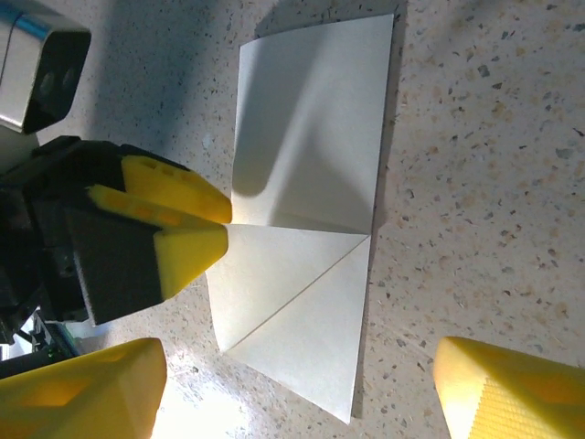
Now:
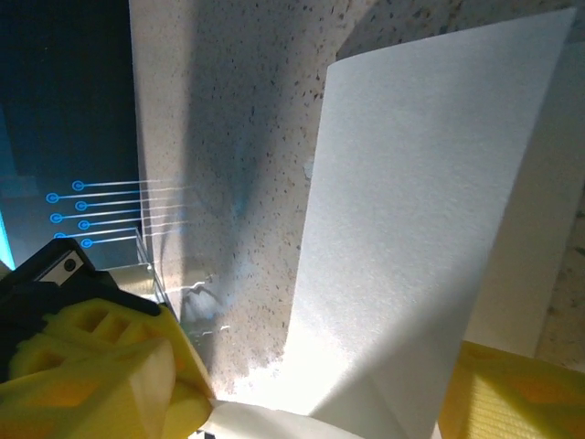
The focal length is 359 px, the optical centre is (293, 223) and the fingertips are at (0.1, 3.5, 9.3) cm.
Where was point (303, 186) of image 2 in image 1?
[202, 154]
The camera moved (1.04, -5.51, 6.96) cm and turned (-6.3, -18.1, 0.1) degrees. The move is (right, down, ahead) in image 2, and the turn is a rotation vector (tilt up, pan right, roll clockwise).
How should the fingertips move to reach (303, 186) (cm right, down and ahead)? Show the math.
Match in image 1: (202, 154)
Lens distortion: small
Corrected for the turn = (202, 154) rotated by (6.3, 18.1, -0.1) degrees = (316, 114)
Shift in y = 114 - 186 = -72 px
Pixels from centre = 114 - 223 = -109 px
Depth = (focal length * move down - pixels from centre * move ahead) / shift = (359 * (-5.51) - (-109) * 6.96) / (-72) = (-1978.09 - (-758.64)) / (-72) = -1219.45 / (-72) = 16.9 cm
Right of the camera = (x - centre x) * depth / focal length = (303 - 293) * 16.9 / 359 = 0.5 cm
Down from the camera = (y - centre y) * depth / focal length = (186 - 223) * 16.9 / 359 = -1.7 cm
From the fingertips = (right, down, depth) - fingertips = (0.5, -1.7, 16.9) - (0.1, 3.5, 9.3) = (0.4, -5.2, 7.6) cm
If I closed now, would that point be between the fingertips? no
